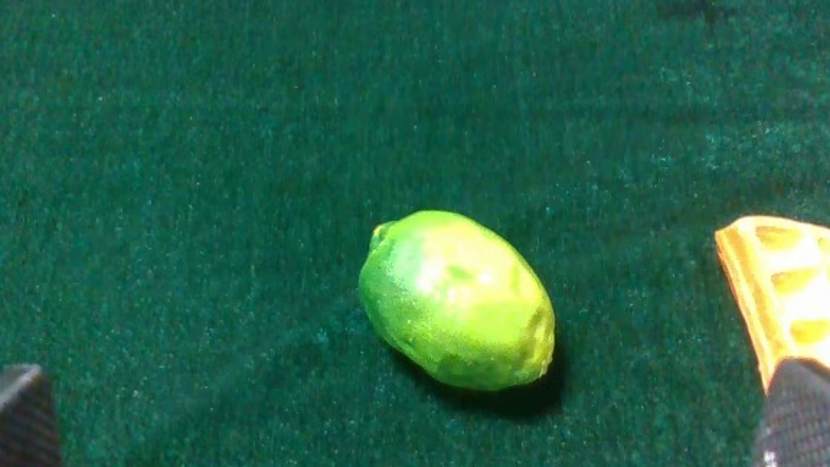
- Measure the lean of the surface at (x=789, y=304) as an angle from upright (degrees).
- 84 deg
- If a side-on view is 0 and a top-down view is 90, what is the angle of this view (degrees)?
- 60 deg
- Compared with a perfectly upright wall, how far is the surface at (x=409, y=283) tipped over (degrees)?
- 66 deg
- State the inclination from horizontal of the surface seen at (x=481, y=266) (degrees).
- 10 deg
